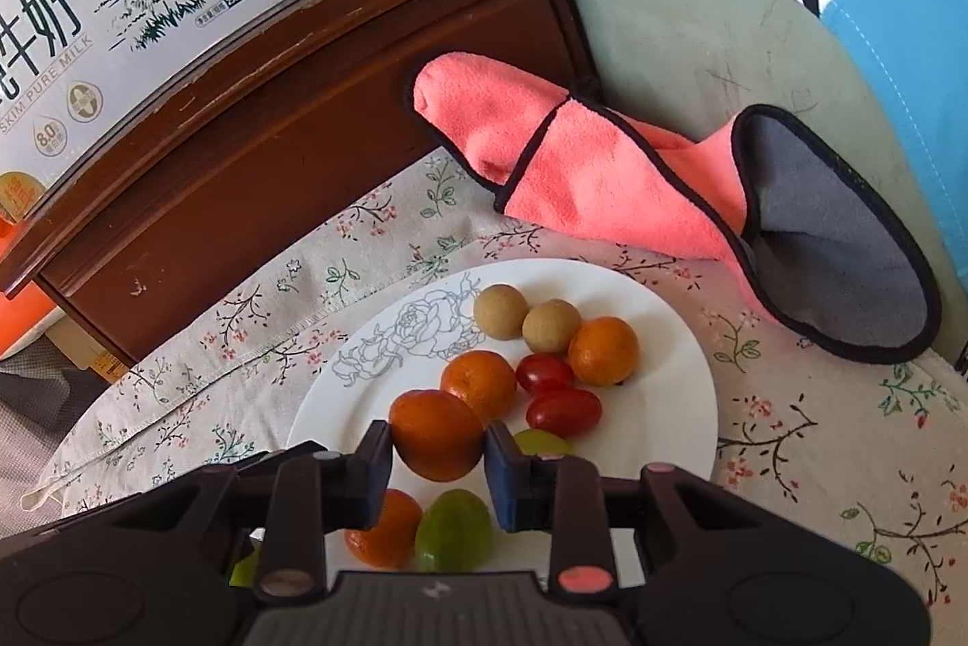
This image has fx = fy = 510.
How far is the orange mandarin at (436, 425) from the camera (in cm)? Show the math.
Real span ≈ 2.5 cm
Endpoints: (436, 390), (436, 482)
Apparent span = 482 - 390 = 92 px
Distance = focal length * real span / apparent span = 510 * 2.5 / 92 = 13.9 cm
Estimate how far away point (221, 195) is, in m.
0.318
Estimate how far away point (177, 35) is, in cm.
28.0
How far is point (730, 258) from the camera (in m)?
0.210
